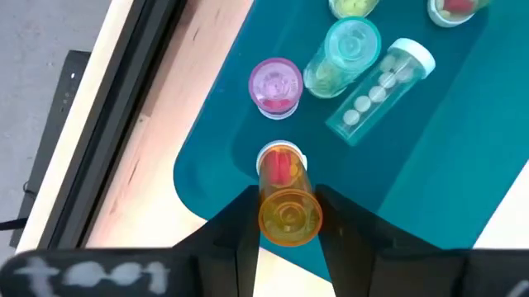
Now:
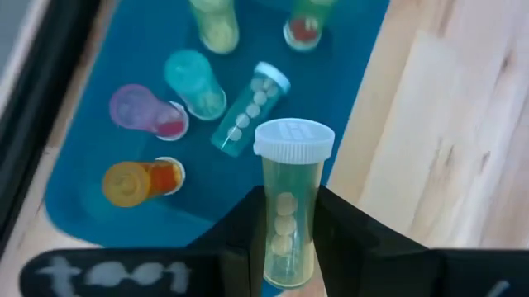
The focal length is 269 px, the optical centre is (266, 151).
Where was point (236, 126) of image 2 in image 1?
[354, 109]
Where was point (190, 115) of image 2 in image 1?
[304, 90]
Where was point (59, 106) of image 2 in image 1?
[157, 67]
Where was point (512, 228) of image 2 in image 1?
out of view
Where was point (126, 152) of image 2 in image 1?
[229, 127]
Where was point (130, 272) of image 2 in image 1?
on the gripper
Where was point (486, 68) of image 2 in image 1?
out of view
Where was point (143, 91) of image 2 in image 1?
[293, 65]
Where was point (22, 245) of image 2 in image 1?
[116, 211]
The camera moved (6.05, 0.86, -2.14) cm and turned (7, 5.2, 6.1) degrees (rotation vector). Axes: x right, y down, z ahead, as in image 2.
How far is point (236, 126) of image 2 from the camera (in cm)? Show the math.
Match in image 1: (354, 109)
Lens distortion: small
Corrected for the turn = (354, 109) rotated by (-7, -5.2, -6.1) degrees = (324, 135)
Disparity in x = 324 − 236 = 88 px
Pixels from centre = 324 − 266 = 58 px
Depth = (focal length × move right − pixels from centre × move ahead) ÷ disparity = (269 × 6.05 − 58 × (-2.14)) ÷ 88 = (1627.45 − (-124.12)) ÷ 88 = 1751.57 ÷ 88 = 19.9 cm
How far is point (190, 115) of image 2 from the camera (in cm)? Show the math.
Match in image 1: (304, 90)
Lens distortion: small
Corrected for the turn = (304, 90) rotated by (-7, -5.2, -6.1) degrees = (274, 122)
Disparity in x = 274 − 190 = 84 px
Pixels from centre = 274 − 266 = 8 px
Depth = (focal length × move right − pixels from centre × move ahead) ÷ disparity = (269 × 6.05 − 8 × (-2.14)) ÷ 84 = (1627.45 − (-17.12)) ÷ 84 = 1644.57 ÷ 84 = 19.6 cm
